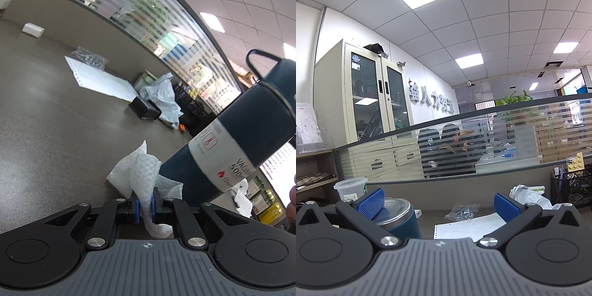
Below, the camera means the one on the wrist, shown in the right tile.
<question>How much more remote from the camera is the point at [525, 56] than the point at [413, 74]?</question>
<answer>0.51 m.</answer>
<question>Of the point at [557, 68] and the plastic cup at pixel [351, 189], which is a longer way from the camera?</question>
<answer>The point at [557, 68].</answer>
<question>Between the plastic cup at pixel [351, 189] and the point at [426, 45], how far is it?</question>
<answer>2.63 m.</answer>
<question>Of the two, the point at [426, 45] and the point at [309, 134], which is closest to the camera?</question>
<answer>The point at [309, 134].</answer>
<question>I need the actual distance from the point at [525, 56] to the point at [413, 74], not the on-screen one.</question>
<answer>2.59 m.</answer>
